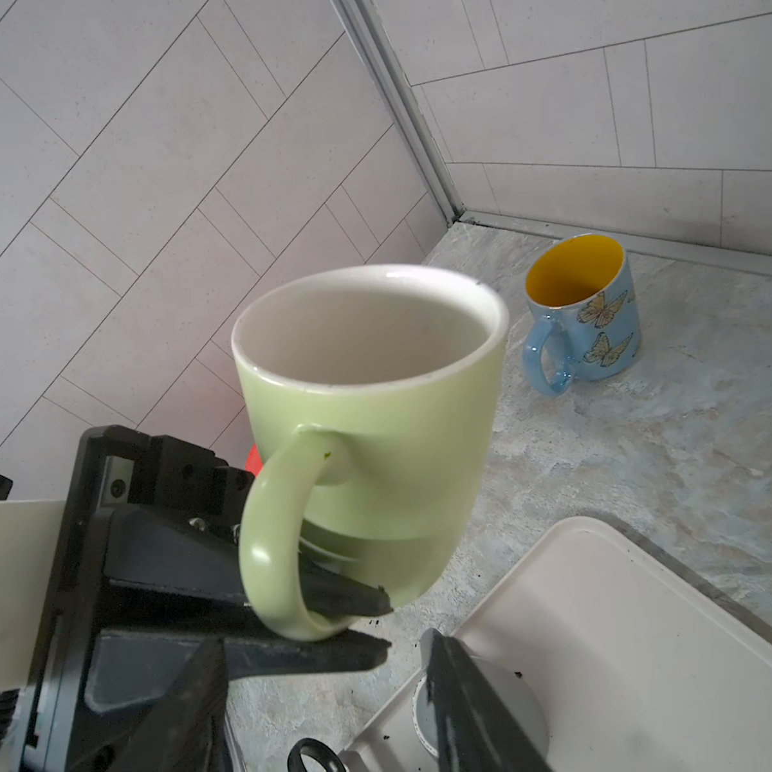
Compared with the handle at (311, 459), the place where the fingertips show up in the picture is lower.
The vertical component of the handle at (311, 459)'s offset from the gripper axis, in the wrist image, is 3.5 cm up.
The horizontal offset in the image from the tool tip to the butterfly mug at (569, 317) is 22.3 cm right.
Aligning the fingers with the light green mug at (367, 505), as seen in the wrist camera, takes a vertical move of 1.5 cm up.
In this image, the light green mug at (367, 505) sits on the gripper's right.
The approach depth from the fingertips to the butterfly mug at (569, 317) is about 32.0 cm.
